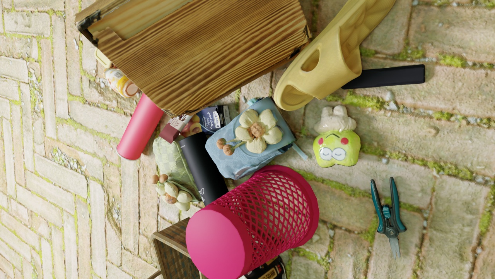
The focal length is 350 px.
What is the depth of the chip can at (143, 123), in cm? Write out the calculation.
Edges: (153, 102), (125, 158)
Actual size parallel to the image plane ≈ 16.3 cm
Size in pixels = √((153 − 125)² + (158 − 102)²) = 63 px
Distance from the camera = focal length × actual size ÷ size in pixels = 350 × 16.3 ÷ 63 = 90.6 cm
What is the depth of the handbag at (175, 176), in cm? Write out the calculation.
Edges: (157, 137), (187, 211)
Actual size parallel to the image plane ≈ 18.8 cm
Size in pixels = √((187 − 157)² + (211 − 137)²) = 80 px
Distance from the camera = focal length × actual size ÷ size in pixels = 350 × 18.8 ÷ 80 = 82.2 cm
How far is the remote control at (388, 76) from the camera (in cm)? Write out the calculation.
Edges: (342, 85), (424, 78)
Actual size parallel to the image plane ≈ 14.1 cm
Size in pixels = √((424 − 342)² + (85 − 78)²) = 82 px
Distance from the camera = focal length × actual size ÷ size in pixels = 350 × 14.1 ÷ 82 = 60.2 cm
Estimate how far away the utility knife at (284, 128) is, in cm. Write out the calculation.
Edges: (242, 151), (302, 151)
Actual size parallel to the image plane ≈ 12.4 cm
Size in pixels = 302 − 242 = 60 px
Distance from the camera = focal length × actual size ÷ size in pixels = 350 × 12.4 ÷ 60 = 72.3 cm
